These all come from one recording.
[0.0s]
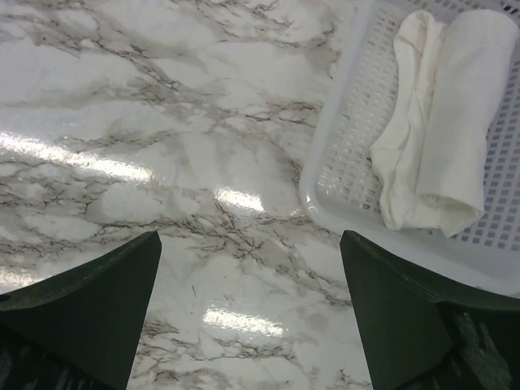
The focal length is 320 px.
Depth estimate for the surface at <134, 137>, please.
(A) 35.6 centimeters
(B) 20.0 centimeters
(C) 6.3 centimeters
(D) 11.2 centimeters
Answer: (A)
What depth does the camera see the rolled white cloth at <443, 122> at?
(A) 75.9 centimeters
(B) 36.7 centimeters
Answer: (B)
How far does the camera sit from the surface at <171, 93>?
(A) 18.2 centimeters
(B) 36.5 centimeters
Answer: (B)
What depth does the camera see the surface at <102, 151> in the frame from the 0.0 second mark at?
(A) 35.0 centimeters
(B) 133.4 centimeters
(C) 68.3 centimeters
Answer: (A)
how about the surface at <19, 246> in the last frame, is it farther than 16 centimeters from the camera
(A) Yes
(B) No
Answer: (A)
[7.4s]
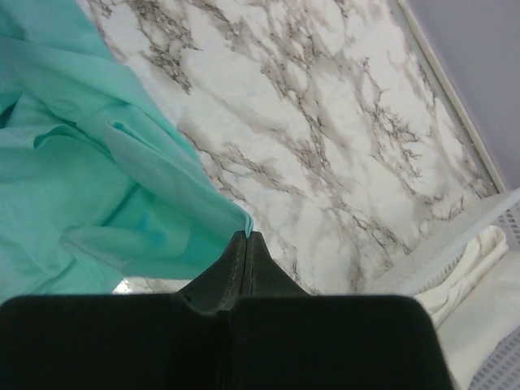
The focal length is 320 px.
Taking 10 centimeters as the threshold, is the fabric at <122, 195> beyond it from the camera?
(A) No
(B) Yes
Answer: (B)
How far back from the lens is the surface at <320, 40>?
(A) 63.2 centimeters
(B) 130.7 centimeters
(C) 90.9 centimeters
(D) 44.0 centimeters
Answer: (D)
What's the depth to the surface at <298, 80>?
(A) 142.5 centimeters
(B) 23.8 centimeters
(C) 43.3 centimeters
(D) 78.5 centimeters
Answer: (C)
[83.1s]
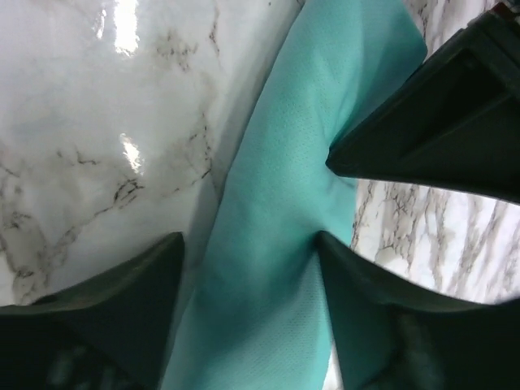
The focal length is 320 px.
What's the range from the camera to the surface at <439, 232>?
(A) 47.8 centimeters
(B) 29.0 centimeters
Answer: (B)
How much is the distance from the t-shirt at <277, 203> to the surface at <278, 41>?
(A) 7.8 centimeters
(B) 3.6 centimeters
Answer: (A)
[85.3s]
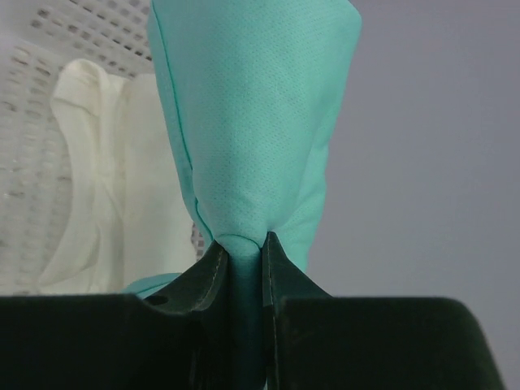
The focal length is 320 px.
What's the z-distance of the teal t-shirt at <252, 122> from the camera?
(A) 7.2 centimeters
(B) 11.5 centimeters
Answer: (B)
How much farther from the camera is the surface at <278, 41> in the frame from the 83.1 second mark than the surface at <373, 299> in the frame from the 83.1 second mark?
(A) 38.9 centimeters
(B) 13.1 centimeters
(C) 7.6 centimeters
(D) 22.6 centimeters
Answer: (C)
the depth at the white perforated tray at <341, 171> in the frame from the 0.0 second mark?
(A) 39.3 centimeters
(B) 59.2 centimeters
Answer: (A)
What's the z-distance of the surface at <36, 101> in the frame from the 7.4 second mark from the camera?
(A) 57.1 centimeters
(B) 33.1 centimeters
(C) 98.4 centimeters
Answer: (B)
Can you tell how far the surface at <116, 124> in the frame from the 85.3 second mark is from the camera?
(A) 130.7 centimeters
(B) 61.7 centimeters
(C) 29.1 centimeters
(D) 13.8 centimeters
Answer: (C)
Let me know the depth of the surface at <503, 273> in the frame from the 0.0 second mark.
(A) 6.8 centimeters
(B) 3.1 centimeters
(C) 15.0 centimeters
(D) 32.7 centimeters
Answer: (D)
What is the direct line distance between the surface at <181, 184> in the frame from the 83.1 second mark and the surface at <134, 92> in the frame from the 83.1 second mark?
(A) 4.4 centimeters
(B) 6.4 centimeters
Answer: (A)
